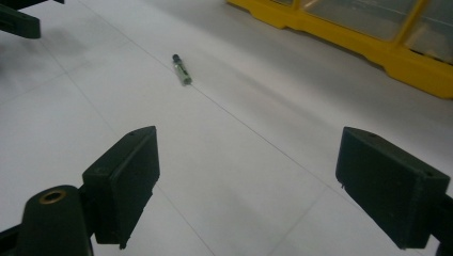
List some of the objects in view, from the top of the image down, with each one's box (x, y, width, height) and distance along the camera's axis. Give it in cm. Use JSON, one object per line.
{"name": "yellow plastic container", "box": [228, 0, 225, 98], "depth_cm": 22.0}
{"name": "small green tube", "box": [173, 54, 19, 31], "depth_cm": 26.2}

